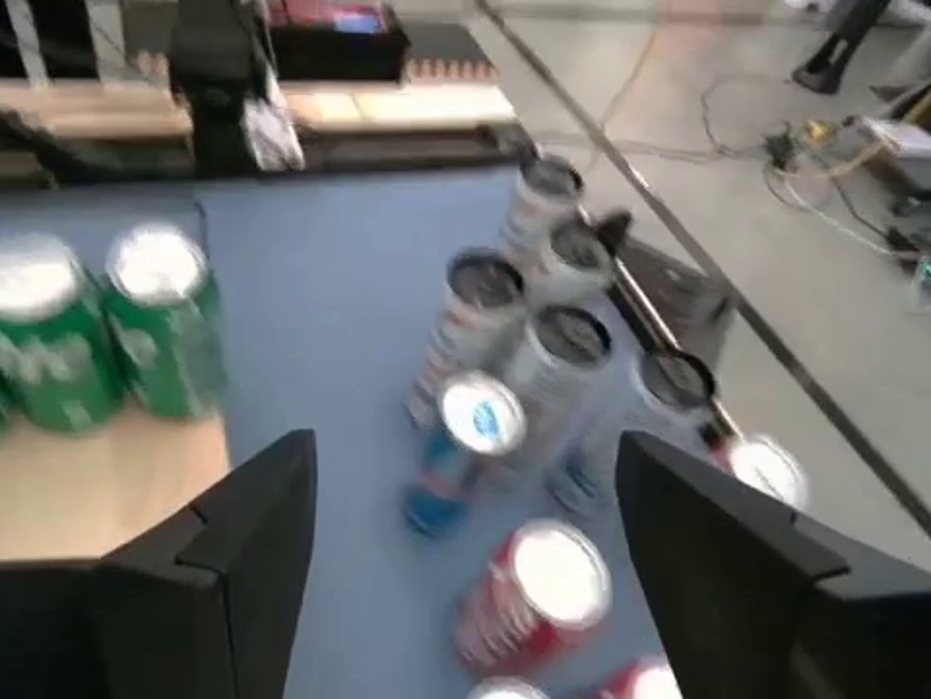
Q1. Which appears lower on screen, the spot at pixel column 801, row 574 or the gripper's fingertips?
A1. the spot at pixel column 801, row 574

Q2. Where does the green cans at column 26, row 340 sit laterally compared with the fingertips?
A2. left 21.7 centimeters

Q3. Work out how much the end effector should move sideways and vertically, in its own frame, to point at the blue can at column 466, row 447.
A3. right 1.6 centimeters, down 12.6 centimeters

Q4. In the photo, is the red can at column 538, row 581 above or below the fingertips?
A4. below

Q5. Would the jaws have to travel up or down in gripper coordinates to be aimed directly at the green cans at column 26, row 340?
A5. down

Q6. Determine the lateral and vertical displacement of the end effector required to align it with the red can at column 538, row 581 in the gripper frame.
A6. right 5.2 centimeters, down 17.5 centimeters

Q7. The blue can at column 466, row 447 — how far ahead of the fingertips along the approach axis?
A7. around 23.0 centimeters

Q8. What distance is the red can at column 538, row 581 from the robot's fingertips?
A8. around 25.2 centimeters

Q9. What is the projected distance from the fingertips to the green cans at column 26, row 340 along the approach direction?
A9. around 21.1 centimeters

